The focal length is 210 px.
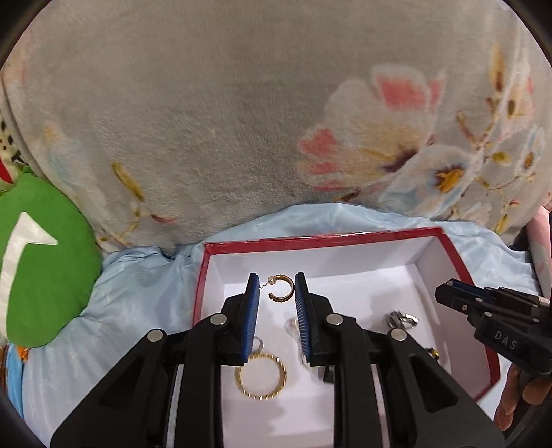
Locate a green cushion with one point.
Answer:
(41, 261)

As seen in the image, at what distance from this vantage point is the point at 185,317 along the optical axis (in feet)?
0.798

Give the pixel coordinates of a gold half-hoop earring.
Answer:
(284, 287)

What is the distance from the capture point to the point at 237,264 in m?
0.255

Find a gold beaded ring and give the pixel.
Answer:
(260, 377)

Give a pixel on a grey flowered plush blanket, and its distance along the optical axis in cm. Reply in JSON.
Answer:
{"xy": [241, 120], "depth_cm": 19.1}

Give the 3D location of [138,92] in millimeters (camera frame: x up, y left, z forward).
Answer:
(128, 133, 145)

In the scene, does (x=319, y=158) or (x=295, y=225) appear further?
(x=295, y=225)

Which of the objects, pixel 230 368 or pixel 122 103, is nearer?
pixel 122 103

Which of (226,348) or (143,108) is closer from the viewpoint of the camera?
(226,348)

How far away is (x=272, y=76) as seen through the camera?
15.6cm

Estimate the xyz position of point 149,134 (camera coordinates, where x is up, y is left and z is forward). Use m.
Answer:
(0.095, 0.135, 0.183)

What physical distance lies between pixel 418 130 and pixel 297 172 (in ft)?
0.543

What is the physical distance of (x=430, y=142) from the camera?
0.213 m

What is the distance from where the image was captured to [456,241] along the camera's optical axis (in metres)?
0.295

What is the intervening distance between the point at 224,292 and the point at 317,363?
0.240 meters

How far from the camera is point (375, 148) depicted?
0.222 m

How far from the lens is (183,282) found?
278 millimetres

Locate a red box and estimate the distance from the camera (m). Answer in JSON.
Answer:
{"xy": [456, 258], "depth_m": 0.210}

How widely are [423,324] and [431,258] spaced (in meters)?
0.101

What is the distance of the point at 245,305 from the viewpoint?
8.6 cm

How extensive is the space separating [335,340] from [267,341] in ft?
0.648
